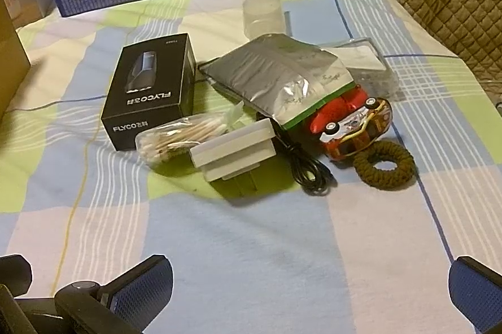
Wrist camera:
Of the two upright gridlines in a rule-of-thirds overlay, which one, left or right, is closer to the toy car located at (345, 136)?
Answer: right
Would the toy car located at (345, 136) get closer to the centre if the camera's view shifted left?
Answer: no
